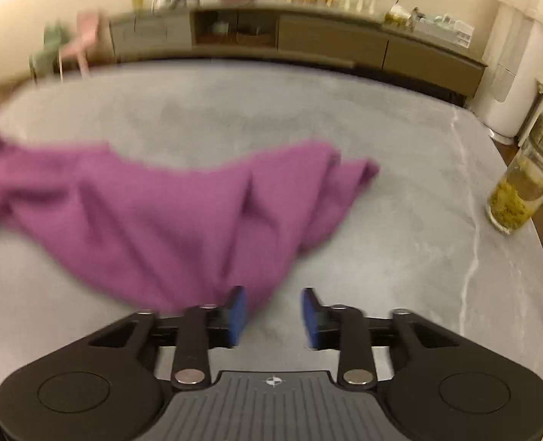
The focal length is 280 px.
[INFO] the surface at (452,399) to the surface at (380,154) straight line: 383 mm
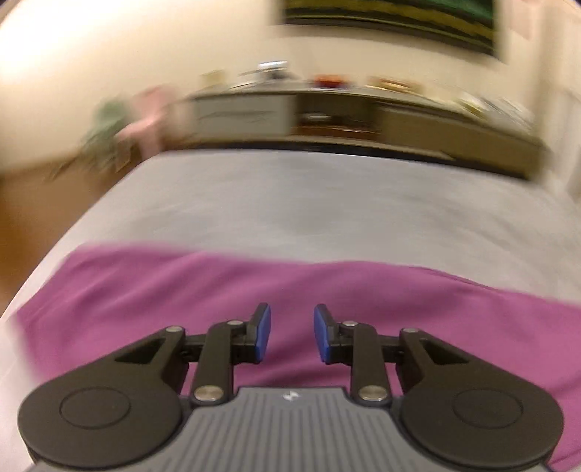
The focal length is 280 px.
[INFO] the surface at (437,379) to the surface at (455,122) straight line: 1617 mm
